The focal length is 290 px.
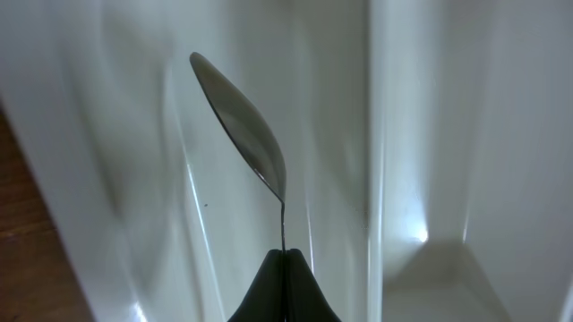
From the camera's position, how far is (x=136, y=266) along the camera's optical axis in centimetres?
14.4

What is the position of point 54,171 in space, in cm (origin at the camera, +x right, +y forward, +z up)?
(-10.0, 12.3, -0.4)

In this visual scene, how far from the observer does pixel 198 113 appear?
0.400 ft

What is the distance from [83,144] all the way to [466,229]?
18.9cm

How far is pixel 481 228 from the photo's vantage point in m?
0.152

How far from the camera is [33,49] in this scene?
0.353ft

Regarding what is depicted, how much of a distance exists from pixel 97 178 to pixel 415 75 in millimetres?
147

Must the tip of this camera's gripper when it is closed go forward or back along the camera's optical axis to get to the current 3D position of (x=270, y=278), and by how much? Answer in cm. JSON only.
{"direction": "back", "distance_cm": 2.3}

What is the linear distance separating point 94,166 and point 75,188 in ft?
0.046

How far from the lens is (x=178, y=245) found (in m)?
0.142

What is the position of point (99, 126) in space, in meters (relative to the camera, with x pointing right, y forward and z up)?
(-0.078, 0.119, 0.015)

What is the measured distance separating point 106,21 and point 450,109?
0.147 m

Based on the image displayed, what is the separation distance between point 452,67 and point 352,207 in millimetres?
78

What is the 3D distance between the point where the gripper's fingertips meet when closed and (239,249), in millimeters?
58

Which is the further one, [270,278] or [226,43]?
[226,43]

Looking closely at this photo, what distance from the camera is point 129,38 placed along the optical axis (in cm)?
11.0

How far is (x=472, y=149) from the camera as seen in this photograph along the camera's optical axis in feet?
0.449

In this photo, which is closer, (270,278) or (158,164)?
(270,278)

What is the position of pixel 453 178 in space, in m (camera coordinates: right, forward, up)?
(0.082, 0.143, -0.008)

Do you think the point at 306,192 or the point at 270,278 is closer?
the point at 270,278

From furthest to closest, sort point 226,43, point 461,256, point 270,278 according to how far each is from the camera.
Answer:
point 461,256 → point 226,43 → point 270,278

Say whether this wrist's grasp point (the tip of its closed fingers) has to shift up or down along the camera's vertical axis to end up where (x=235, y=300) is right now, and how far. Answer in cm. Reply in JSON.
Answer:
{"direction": "down", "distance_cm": 4.2}

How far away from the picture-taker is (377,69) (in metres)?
0.124

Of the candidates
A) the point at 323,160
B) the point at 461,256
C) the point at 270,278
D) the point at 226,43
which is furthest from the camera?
the point at 461,256

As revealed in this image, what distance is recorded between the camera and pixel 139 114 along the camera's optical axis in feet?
0.393

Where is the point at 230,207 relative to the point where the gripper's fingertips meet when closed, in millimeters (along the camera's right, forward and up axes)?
(-26, 43, 12)
